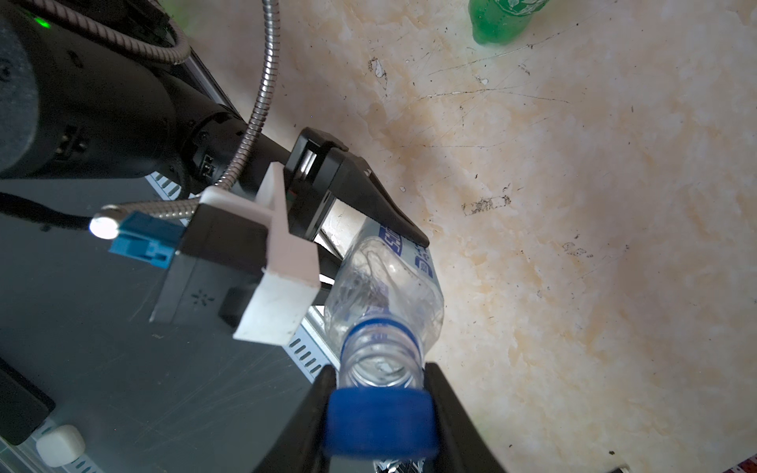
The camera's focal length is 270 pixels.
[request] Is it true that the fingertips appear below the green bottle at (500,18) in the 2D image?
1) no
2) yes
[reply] 2
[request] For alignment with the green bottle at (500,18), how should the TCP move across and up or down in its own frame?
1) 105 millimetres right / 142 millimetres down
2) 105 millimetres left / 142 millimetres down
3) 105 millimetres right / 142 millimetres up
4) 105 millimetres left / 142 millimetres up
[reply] 3
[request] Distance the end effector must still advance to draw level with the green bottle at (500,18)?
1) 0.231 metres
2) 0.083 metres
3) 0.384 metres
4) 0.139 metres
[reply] 1
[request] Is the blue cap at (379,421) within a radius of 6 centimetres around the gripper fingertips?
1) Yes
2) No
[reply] 1
